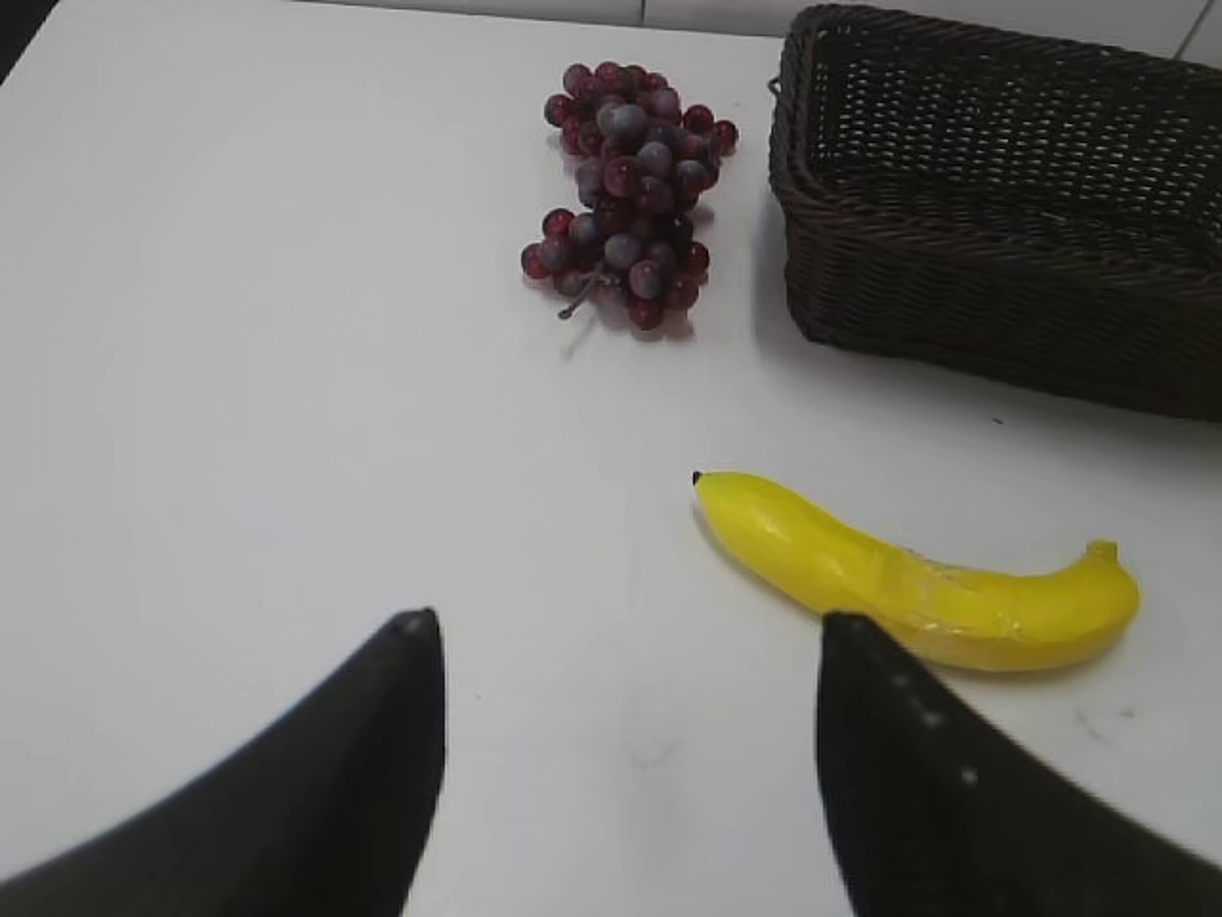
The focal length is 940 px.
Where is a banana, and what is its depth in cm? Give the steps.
Position in the image: (917, 583)
Opposite edges: (715, 545), (1128, 622)
Span in the image = sqrt((1128 - 715)**2 + (622 - 545)**2) = 420 px
True span ~ 15.8 cm
Distance from the camera = focal length * true span / span in the image = 940 * 15.8 / 420 = 35.4 cm
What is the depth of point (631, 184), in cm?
44.1
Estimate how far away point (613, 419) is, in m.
0.429
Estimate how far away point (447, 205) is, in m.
0.511
